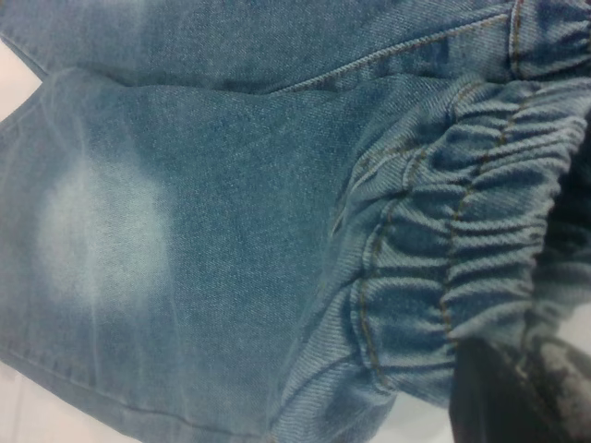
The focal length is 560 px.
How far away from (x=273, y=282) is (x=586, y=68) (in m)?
0.150

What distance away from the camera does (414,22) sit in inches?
8.31

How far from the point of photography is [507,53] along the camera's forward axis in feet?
0.617

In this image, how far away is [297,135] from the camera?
248 millimetres

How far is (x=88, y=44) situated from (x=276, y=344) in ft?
0.784

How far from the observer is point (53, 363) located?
390 millimetres

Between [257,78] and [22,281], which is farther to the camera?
[22,281]

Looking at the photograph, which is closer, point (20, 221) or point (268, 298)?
point (268, 298)

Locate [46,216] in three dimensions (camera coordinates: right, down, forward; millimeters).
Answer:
(-172, -7, 398)

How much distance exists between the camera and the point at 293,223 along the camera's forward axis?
0.253 metres

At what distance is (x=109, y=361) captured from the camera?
0.347 metres

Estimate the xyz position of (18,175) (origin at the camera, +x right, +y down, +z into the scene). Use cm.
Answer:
(-20.5, -3.8, 42.6)

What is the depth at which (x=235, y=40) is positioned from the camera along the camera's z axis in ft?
0.916

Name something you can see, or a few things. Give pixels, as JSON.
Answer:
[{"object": "waistband", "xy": [462, 240]}]

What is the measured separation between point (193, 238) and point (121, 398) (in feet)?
0.381

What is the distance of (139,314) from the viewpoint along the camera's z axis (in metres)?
0.327

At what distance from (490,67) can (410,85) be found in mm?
28
